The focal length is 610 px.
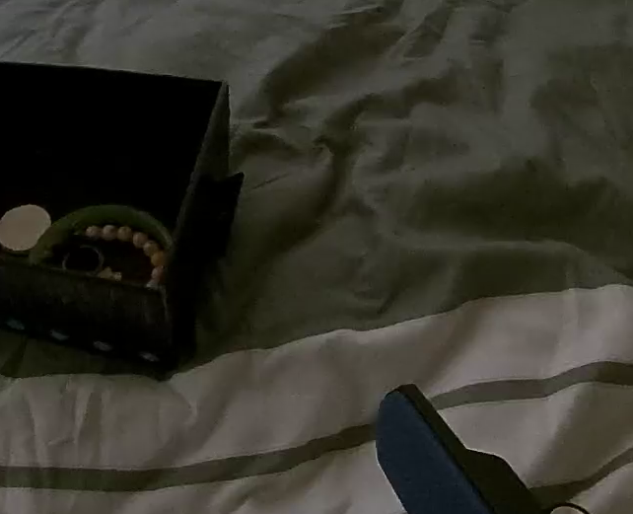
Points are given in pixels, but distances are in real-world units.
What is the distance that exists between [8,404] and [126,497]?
0.064 meters

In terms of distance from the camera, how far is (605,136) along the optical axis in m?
0.332

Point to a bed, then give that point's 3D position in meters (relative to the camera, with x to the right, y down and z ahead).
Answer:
[427,61], at (0.074, -0.118, 0.365)

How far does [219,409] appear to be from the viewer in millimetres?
235

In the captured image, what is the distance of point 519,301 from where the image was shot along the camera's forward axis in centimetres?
26.4

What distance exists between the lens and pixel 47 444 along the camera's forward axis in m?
0.219

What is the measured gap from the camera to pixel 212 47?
0.362 m

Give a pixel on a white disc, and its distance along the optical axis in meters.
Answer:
[24, 227], 0.279 meters

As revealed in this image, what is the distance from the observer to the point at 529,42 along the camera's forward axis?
0.387 meters

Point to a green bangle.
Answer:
(96, 219)

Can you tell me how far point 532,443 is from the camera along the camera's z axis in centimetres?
21.9

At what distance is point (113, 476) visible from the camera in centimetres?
21.9

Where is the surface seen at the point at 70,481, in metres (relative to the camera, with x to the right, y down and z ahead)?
(-0.091, 0.090, 0.214)

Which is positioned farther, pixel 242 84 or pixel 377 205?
pixel 242 84

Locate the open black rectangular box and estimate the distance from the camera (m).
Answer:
(200,171), 0.234 m

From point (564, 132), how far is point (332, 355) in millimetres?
194

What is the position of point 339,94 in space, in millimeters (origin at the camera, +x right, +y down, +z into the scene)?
(16, -91, 342)

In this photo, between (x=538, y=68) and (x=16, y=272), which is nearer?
(x=16, y=272)

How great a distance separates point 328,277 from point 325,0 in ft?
0.718

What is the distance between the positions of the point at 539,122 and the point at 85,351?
0.885 ft

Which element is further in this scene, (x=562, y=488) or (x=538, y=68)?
(x=538, y=68)
